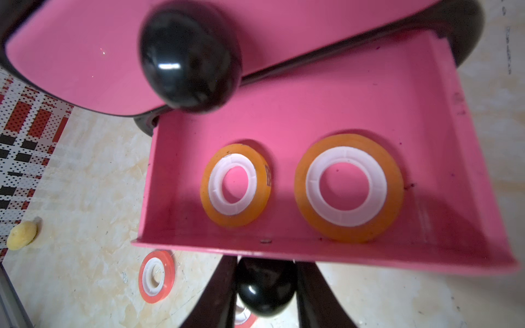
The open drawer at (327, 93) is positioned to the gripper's right.
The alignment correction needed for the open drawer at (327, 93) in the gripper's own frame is 39 mm right and 72 mm up.
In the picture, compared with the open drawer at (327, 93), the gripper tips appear lower.
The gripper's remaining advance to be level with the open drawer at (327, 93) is 59 mm.
